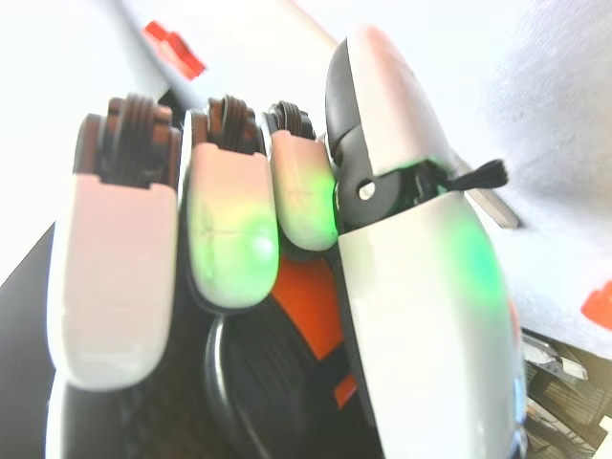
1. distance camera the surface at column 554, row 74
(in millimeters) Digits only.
99
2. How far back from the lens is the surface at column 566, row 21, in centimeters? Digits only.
8.3
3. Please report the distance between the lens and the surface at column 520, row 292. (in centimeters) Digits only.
29.1
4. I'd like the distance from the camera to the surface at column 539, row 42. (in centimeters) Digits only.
9.3
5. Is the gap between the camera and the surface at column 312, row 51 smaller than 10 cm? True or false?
false
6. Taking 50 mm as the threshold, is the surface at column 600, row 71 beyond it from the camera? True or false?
true
